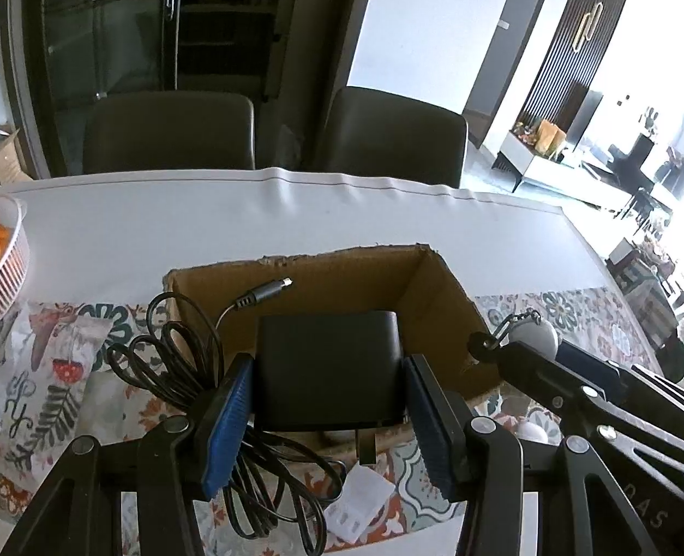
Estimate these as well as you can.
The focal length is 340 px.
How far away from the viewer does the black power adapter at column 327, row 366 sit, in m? Roughly 0.110 metres.
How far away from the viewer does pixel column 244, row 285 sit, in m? Roughly 0.255 metres.
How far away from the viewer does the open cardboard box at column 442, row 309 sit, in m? Roughly 0.304 metres.
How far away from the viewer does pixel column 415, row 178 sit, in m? Roughly 0.822 metres.
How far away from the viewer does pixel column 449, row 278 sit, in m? Roughly 0.289 metres.
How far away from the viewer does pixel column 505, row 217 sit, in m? Roughly 0.682 metres.
